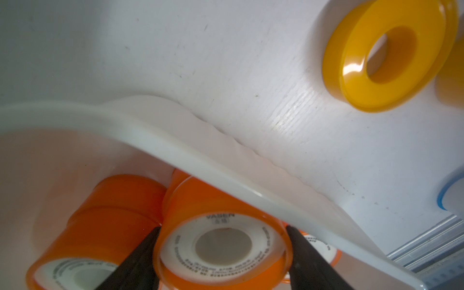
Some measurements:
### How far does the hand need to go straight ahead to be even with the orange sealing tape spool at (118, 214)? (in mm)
9 mm

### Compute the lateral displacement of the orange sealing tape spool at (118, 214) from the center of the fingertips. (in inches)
2.7 in to the left

